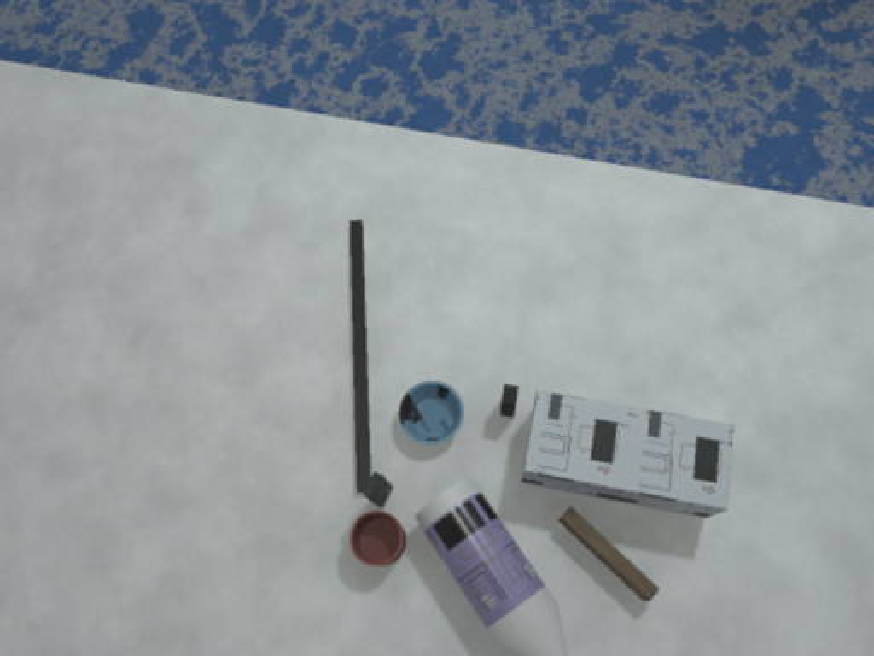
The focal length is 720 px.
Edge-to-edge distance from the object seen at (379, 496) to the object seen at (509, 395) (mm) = 121
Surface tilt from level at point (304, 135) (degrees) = 0
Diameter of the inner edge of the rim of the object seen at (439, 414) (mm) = 54
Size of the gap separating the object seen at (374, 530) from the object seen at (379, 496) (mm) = 5
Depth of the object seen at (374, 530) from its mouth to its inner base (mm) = 32
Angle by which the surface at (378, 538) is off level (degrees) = 0
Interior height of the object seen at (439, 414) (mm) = 22
